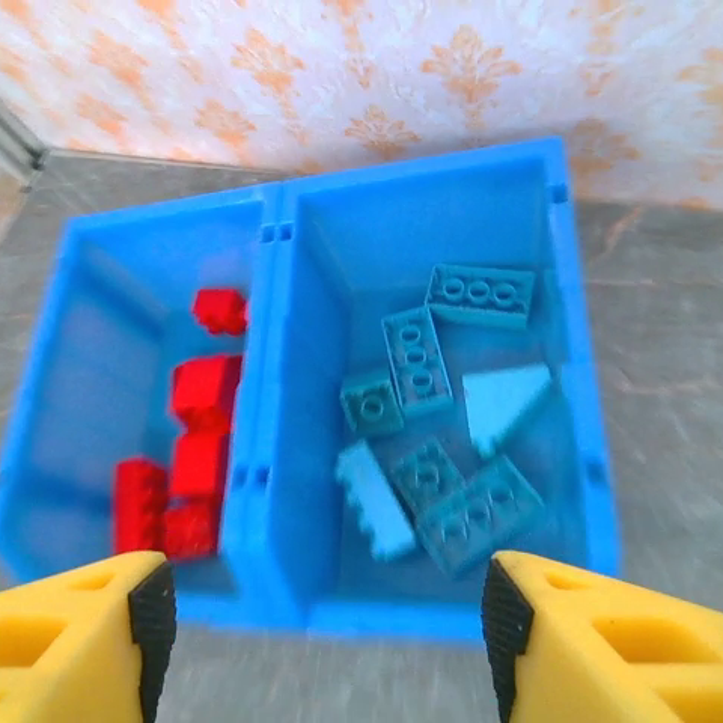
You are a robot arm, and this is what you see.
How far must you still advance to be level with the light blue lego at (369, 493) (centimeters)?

It's 19.6 cm.

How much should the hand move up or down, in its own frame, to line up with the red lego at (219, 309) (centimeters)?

The up/down move of the end effector in its own frame that lines it up with the red lego at (219, 309) is 8.0 cm down.

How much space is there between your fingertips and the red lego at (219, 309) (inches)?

13.4 in away.

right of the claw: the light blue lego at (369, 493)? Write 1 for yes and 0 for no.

1

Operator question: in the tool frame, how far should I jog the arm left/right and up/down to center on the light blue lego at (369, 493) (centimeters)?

Go 2.4 cm to the right and 14.2 cm down.

